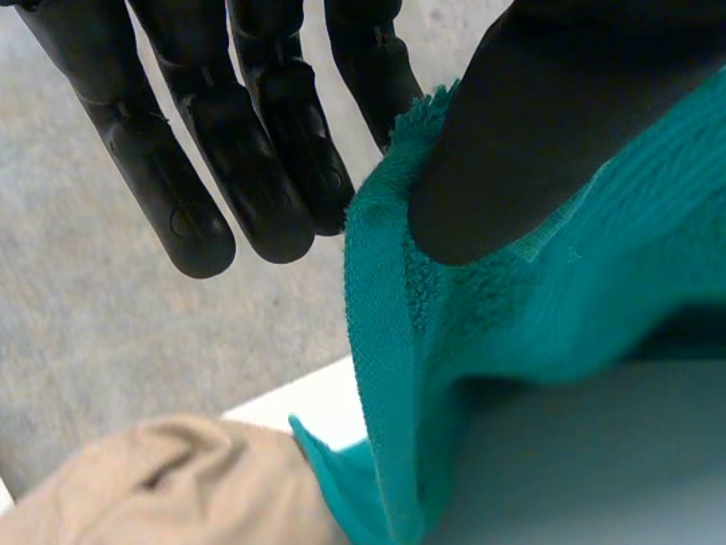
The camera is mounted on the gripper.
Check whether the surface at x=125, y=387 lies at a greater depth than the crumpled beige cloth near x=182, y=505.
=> Yes.
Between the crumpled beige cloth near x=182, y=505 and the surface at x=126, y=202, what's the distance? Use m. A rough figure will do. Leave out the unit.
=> 0.40
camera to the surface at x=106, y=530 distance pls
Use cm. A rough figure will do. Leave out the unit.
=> 26
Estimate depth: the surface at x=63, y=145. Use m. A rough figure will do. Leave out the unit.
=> 0.56
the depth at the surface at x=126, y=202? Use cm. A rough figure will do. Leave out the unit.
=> 58
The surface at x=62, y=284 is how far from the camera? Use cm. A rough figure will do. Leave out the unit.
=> 57
